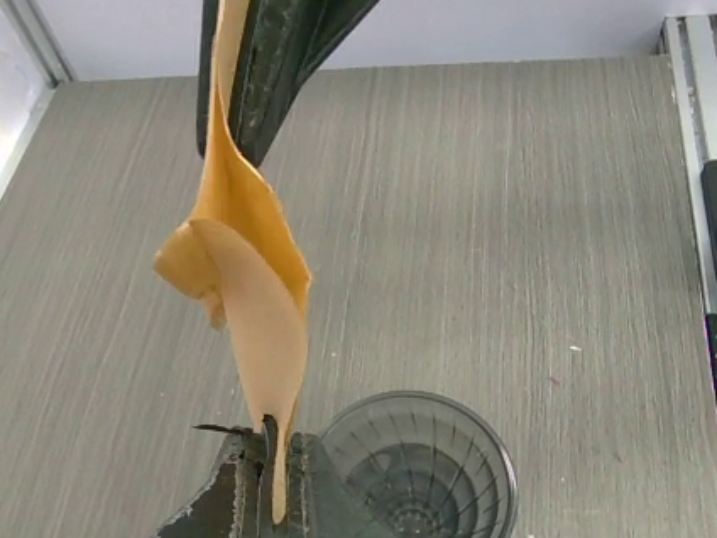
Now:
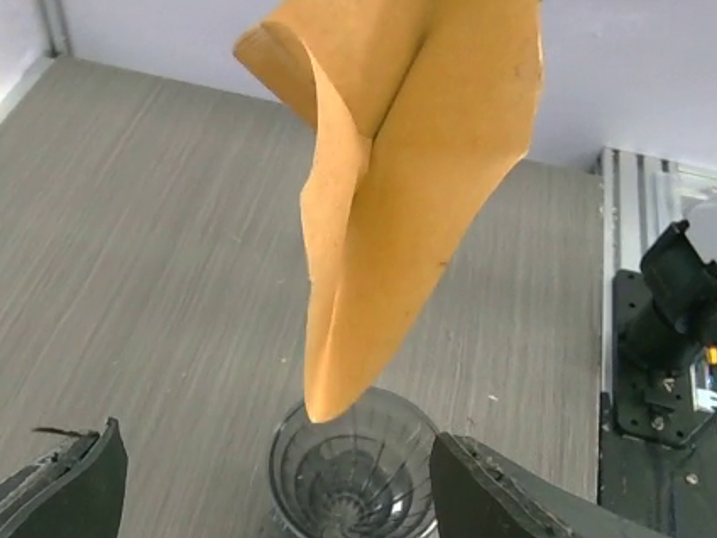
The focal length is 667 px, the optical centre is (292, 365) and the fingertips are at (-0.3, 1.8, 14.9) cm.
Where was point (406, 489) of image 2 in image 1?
[469, 497]
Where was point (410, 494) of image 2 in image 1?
[474, 503]
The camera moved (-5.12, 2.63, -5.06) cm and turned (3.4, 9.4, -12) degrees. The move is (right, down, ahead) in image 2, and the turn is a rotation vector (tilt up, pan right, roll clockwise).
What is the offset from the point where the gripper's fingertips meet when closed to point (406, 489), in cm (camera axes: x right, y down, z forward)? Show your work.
In image 1: (469, 497)
Lens distortion: small
Without the rotation = (469, 497) rotated by (-3.4, -9.4, 12) degrees = (324, 557)
Shift in x = 324 - 406 = -82 px
Pixels from centre = 324 - 292 = 32 px
Depth = (focal length × move right - pixels from centre × move ahead) / shift = (667 × (-5.12) - 32 × (-5.06)) / (-82) = (-3415.04 - (-161.92)) / (-82) = -3253.12 / (-82) = 39.7 cm
Right of the camera = (x - centre x) × depth / focal length = (406 - 292) × 39.7 / 667 = 6.8 cm
Down from the camera = (y - centre y) × depth / focal length = (489 - 365) × 39.7 / 667 = 7.4 cm
From the fingertips = (right, down, depth) - fingertips = (6.8, 7.4, 39.7) - (-0.3, 1.8, 14.9) = (7.1, 5.6, 24.8) cm
If I closed now, would that point be between the fingertips? no
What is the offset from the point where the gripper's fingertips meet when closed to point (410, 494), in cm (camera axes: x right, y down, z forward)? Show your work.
In image 1: (474, 503)
Lens distortion: small
Without the rotation = (474, 503) rotated by (-3.4, -9.4, 12) degrees = (327, 564)
Shift in x = 327 - 410 = -83 px
Pixels from centre = 327 - 292 = 35 px
Depth = (focal length × move right - pixels from centre × move ahead) / shift = (667 × (-5.12) - 35 × (-5.06)) / (-83) = (-3415.04 - (-177.1)) / (-83) = -3237.94 / (-83) = 39.0 cm
Right of the camera = (x - centre x) × depth / focal length = (410 - 292) × 39.0 / 667 = 6.9 cm
Down from the camera = (y - centre y) × depth / focal length = (494 - 365) × 39.0 / 667 = 7.5 cm
From the fingertips = (right, down, depth) - fingertips = (6.9, 7.5, 39.0) - (-0.3, 1.8, 14.9) = (7.2, 5.7, 24.1) cm
If I closed now, would that point be between the fingertips? no
